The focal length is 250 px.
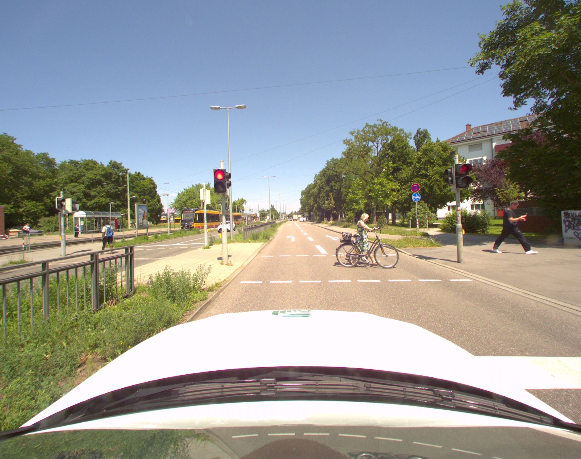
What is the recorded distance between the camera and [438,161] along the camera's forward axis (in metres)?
26.9

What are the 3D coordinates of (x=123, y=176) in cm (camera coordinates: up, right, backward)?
(1172, -3742, -5428)

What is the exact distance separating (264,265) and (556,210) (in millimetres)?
13640

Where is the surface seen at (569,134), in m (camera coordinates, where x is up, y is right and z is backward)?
(4.42, 13.19, -11.51)

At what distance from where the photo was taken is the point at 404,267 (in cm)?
741

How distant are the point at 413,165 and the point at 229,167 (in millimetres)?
25159

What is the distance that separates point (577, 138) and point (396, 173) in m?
25.4

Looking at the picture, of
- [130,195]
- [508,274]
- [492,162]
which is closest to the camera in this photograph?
[508,274]

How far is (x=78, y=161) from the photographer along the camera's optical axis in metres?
53.0

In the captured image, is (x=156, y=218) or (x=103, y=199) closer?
(x=103, y=199)

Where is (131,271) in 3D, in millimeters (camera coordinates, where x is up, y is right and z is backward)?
(-753, -2944, -4547)

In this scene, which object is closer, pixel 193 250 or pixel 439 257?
pixel 439 257

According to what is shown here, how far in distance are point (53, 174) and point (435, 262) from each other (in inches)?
3552

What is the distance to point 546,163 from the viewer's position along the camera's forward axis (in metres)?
10.9

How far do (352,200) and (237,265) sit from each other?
26163 millimetres

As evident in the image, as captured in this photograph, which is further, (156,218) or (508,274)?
(156,218)

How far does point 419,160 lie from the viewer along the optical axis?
30254 mm

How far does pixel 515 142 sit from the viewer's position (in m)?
12.8

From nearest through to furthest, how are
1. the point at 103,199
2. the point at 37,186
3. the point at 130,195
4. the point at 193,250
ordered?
the point at 193,250, the point at 103,199, the point at 130,195, the point at 37,186

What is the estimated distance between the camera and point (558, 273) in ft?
19.4

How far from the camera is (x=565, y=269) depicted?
620 centimetres

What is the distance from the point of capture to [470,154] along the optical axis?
1733 inches

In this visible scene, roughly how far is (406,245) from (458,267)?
3.87 meters
